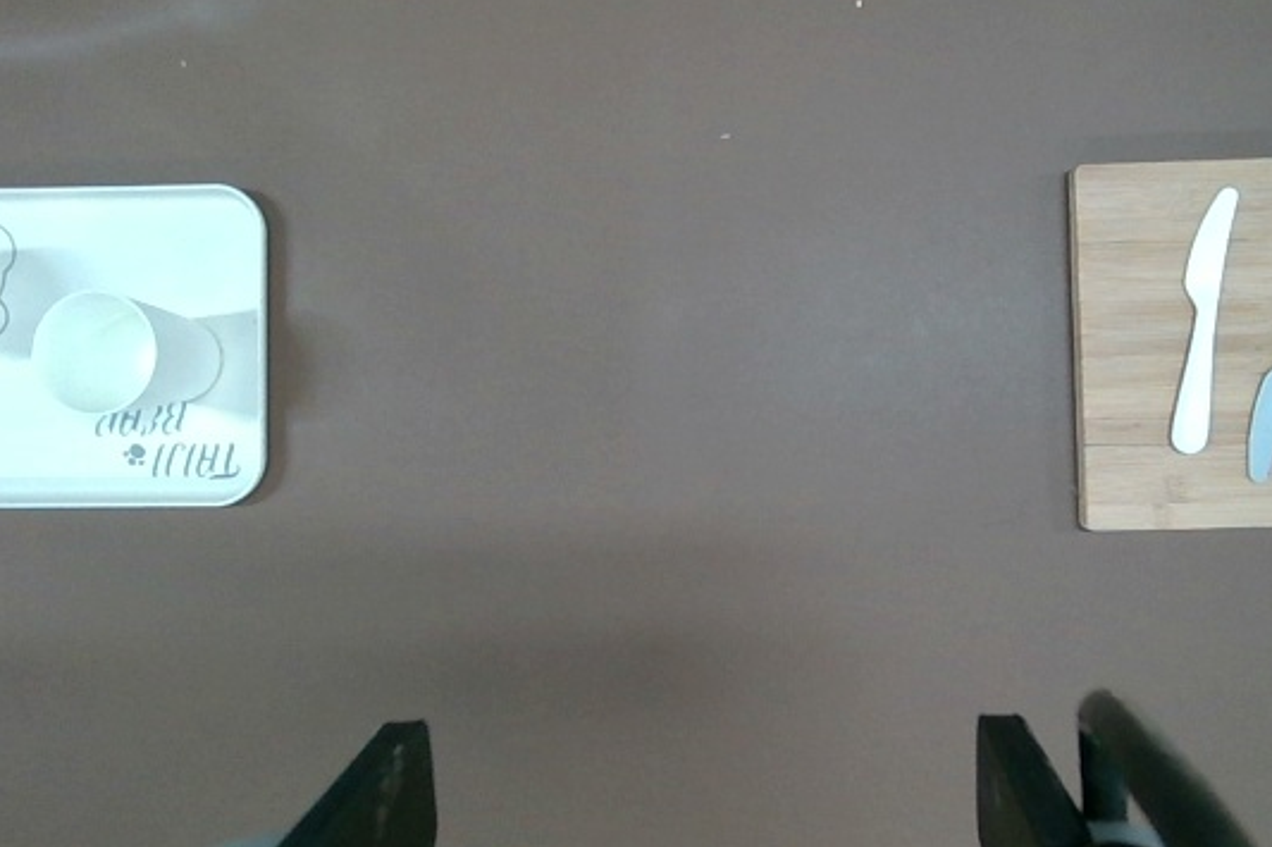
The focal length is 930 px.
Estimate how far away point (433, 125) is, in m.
0.631
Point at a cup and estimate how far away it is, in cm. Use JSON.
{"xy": [96, 351], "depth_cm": 57.4}
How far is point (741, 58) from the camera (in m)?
0.623
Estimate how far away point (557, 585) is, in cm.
62.3
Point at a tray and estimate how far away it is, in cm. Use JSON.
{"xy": [115, 223], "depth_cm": 63.6}
